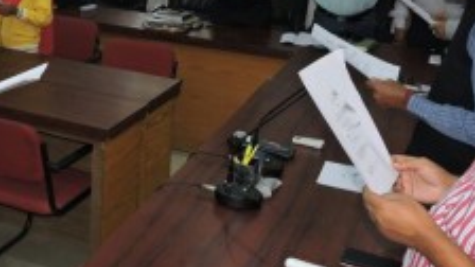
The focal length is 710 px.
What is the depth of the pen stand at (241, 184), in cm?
202.9
